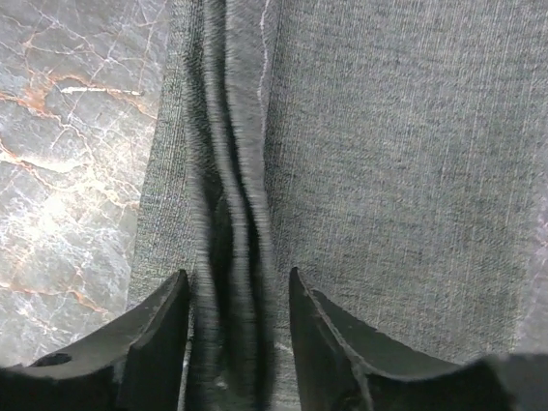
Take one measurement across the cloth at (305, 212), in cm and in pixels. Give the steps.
True size ≈ 16.5 cm
Edges: (143, 192), (530, 242)
Apparent size = √((530 − 143)² + (242 − 192)²) = 390 px
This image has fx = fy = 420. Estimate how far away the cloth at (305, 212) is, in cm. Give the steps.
Depth = focal length × true size ÷ apparent size = 420 × 16.5 ÷ 390 = 17.8 cm
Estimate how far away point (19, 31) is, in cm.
17.7
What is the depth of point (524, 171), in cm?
17.6
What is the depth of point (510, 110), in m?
0.18
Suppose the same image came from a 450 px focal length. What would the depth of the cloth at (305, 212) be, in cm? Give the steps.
Depth = focal length × true size ÷ apparent size = 450 × 16.5 ÷ 390 = 19.0 cm
